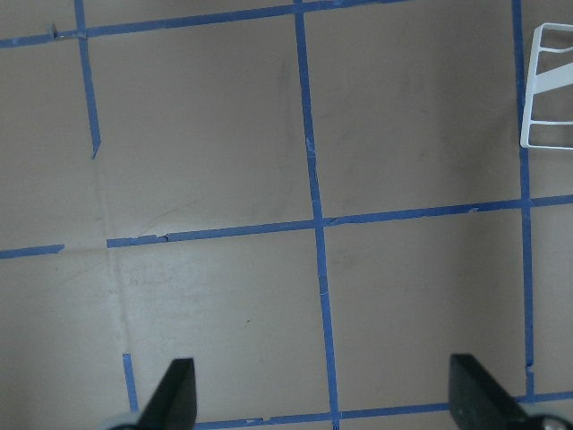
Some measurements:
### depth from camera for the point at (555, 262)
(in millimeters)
around 484 millimetres

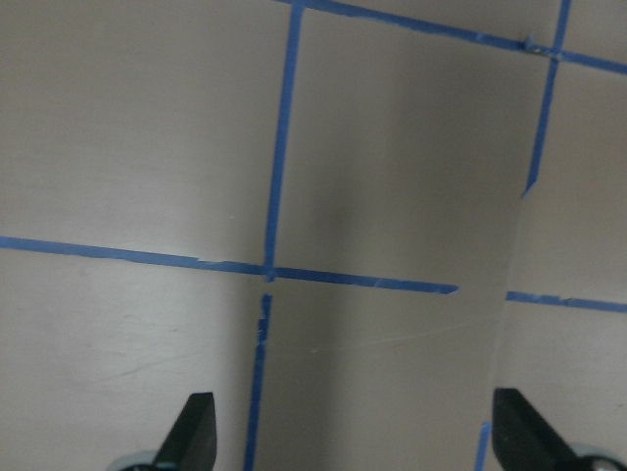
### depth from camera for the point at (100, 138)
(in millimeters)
around 381 millimetres

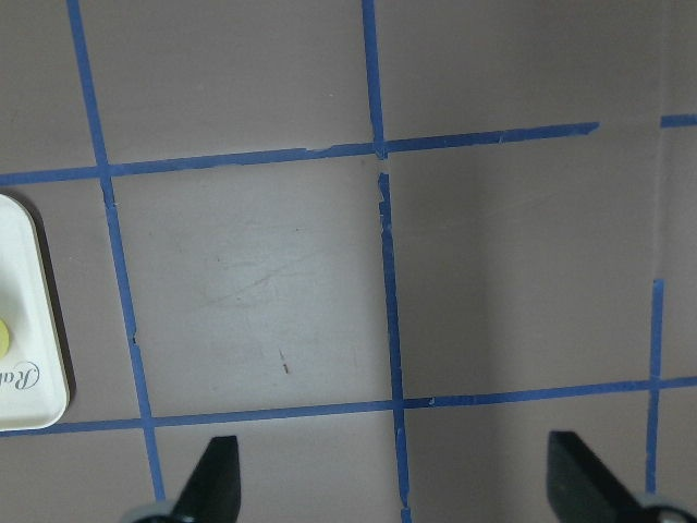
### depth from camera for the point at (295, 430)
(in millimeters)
around 488 millimetres

